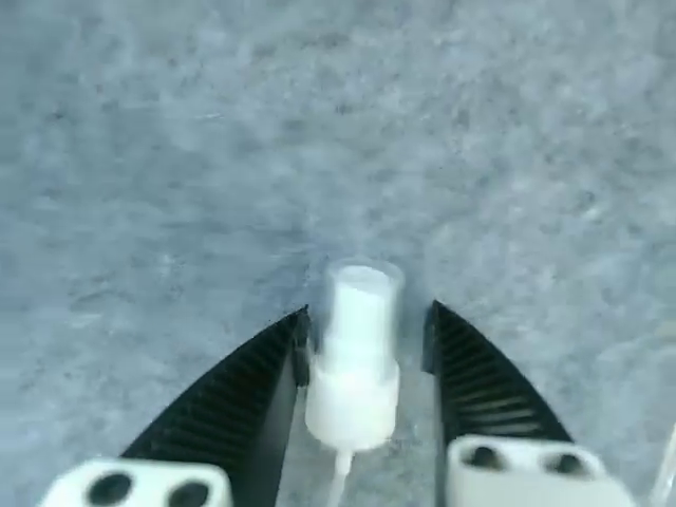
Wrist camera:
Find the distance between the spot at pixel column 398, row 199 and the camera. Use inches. The camera is 4.3 inches from the spot at pixel column 398, row 199.
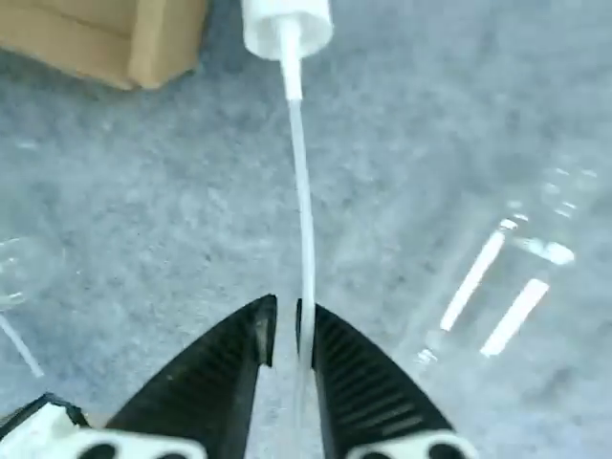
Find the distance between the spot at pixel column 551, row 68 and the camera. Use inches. The camera is 5.5 inches from the spot at pixel column 551, row 68.
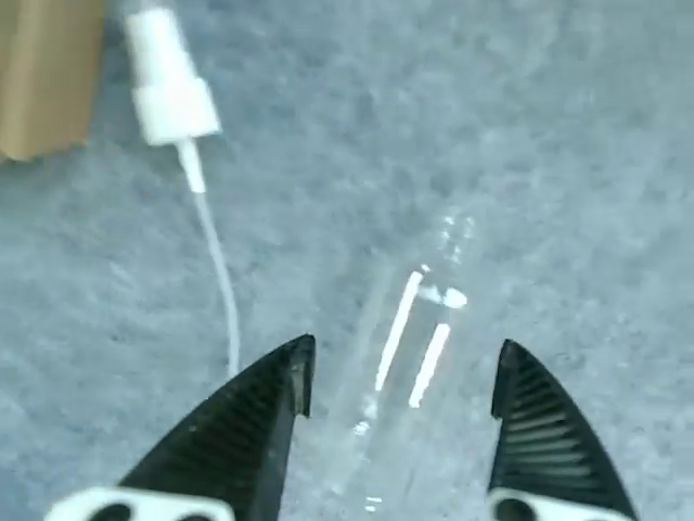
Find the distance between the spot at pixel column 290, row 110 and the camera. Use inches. The camera is 6.5 inches from the spot at pixel column 290, row 110.
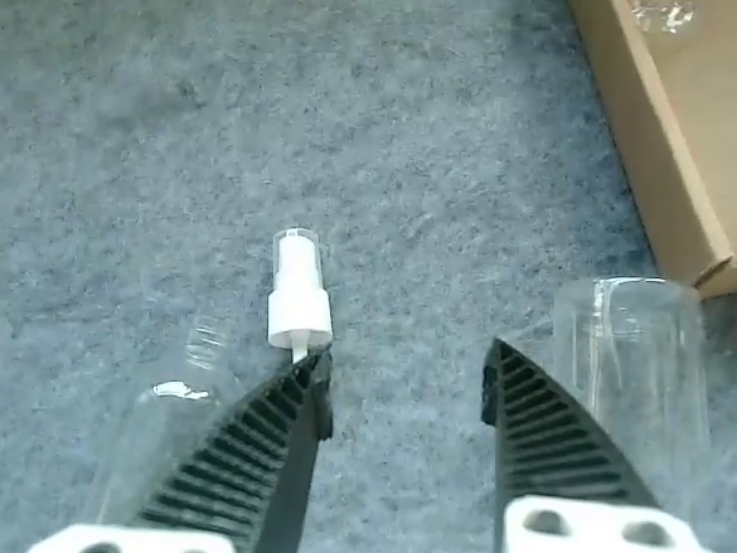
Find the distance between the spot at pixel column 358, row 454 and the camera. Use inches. The camera is 7.7 inches from the spot at pixel column 358, row 454.
